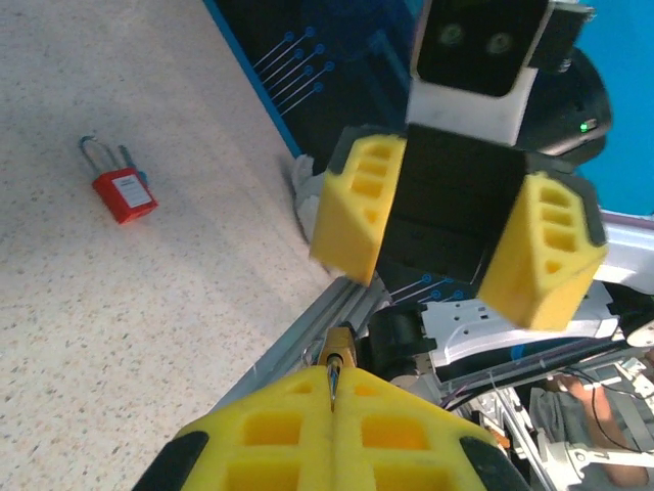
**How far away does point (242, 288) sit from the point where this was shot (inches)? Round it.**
About 18 in from the camera.

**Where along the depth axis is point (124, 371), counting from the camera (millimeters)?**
It's 311 mm away.

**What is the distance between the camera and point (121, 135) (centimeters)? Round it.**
Its depth is about 42 cm.

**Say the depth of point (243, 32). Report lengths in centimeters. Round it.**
79 cm.

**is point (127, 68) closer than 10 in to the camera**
No.

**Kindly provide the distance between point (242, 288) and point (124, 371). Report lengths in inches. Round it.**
roughly 7 in

